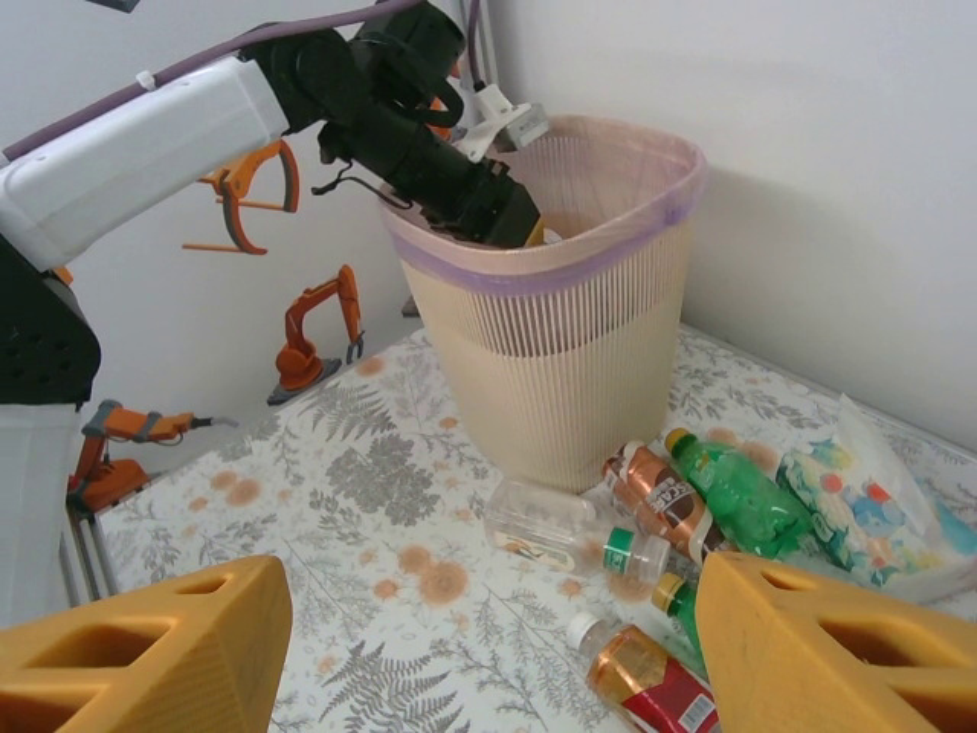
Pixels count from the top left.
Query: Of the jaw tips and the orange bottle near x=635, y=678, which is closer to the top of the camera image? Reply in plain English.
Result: The jaw tips are nearer the top of the camera image than the orange bottle near x=635, y=678.
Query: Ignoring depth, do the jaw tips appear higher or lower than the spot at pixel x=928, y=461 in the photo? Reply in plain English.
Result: In the photo, the jaw tips appear lower than the spot at pixel x=928, y=461.
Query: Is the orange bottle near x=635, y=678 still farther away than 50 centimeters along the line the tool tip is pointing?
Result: No
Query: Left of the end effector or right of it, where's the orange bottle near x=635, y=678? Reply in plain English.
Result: I'm going with right.
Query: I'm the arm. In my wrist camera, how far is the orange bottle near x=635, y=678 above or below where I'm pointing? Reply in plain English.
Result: The orange bottle near x=635, y=678 is 31.1 centimeters down.
